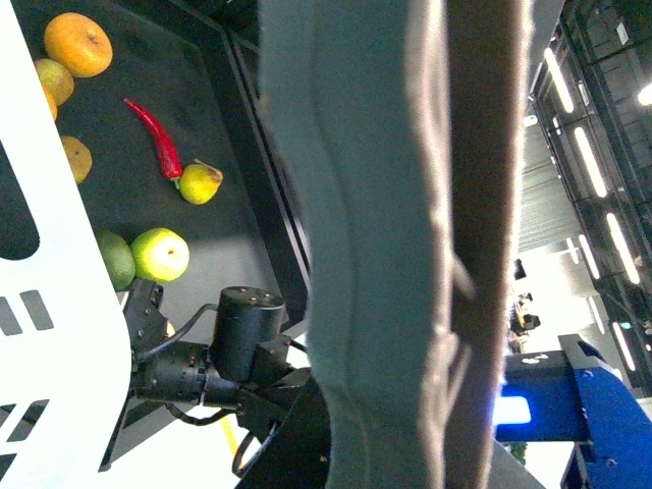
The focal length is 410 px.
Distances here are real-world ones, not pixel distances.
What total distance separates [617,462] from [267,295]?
11.52 inches

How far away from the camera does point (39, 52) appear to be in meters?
0.56

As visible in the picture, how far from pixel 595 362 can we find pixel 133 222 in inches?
23.77

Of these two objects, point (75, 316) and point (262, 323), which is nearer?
point (75, 316)

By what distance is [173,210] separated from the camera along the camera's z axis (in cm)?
70.6

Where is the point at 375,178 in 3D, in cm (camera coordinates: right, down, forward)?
(0.8, -1.1, 6.2)

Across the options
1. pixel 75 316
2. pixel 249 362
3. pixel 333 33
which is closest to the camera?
pixel 333 33

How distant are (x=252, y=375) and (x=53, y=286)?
0.20 metres

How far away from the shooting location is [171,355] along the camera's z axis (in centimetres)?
36.1

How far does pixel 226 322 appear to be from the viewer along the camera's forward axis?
0.37 m

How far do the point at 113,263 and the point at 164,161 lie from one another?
0.832 ft

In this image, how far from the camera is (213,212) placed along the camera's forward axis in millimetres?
800

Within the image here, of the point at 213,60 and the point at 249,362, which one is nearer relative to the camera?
the point at 249,362

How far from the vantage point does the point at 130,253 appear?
0.55m

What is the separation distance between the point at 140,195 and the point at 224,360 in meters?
0.40

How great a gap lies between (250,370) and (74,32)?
0.52 metres

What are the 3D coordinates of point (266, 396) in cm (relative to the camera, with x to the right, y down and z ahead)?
(-5.1, 12.9, 35.4)

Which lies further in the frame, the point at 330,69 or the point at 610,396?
the point at 610,396

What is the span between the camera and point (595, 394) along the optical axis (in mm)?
250

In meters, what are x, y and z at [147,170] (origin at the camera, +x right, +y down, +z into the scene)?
(-0.299, -0.131, 0.678)

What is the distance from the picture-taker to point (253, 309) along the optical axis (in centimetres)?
36.5

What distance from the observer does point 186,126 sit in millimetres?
809

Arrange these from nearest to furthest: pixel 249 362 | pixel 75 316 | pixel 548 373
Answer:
1. pixel 75 316
2. pixel 548 373
3. pixel 249 362
